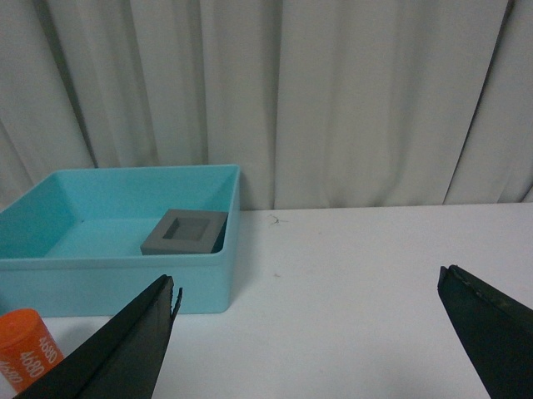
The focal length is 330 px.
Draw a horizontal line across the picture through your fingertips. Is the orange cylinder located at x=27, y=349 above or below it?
In the picture, the orange cylinder located at x=27, y=349 is below the fingertips.
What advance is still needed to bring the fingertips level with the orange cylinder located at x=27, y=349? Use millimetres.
Along the tool axis, the orange cylinder located at x=27, y=349 sits beyond the tool tip by 117 millimetres.
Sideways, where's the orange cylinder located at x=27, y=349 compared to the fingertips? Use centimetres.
The lateral offset of the orange cylinder located at x=27, y=349 from the gripper fingertips is 22.9 centimetres left.
